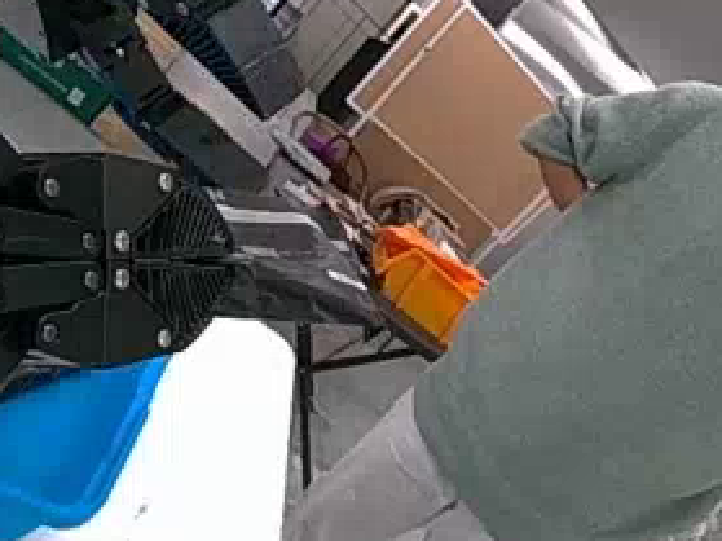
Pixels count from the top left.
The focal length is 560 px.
(1) what is distance of the spot at pixel (304, 32) to the camera
Solution: 4983 millimeters.
(2) Depth estimate for the spot at pixel (319, 177), please.
Solution: 1864 millimeters.
(3) Please estimate how far the spot at pixel (495, 529) lies from the spot at pixel (197, 480).
Solution: 425 millimeters.
(4) Depth of the spot at pixel (239, 361) from the viewer?
Solution: 747 millimeters.
(5) depth from camera for the spot at pixel (381, 477)
Solution: 851 millimeters.
